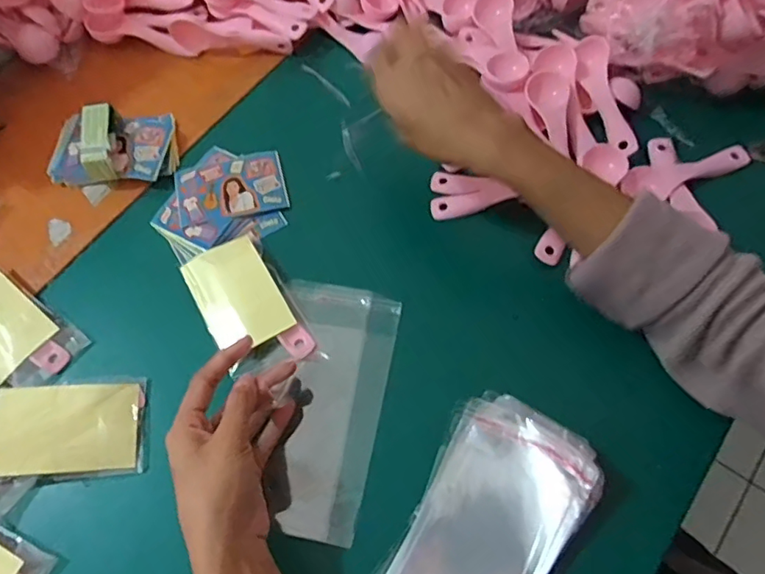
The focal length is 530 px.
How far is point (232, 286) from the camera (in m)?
0.406
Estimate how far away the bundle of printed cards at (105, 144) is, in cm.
46.2
